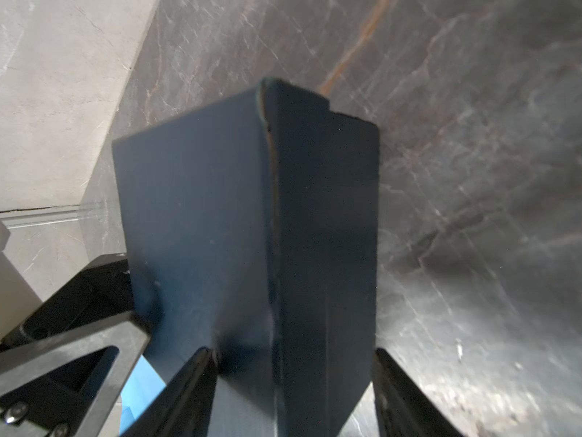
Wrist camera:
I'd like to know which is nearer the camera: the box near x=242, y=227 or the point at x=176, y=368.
the box near x=242, y=227
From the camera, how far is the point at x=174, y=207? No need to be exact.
100 mm
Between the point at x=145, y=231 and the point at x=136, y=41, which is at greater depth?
the point at x=136, y=41
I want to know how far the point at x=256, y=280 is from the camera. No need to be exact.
73 mm
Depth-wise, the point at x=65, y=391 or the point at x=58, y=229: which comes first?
the point at x=65, y=391
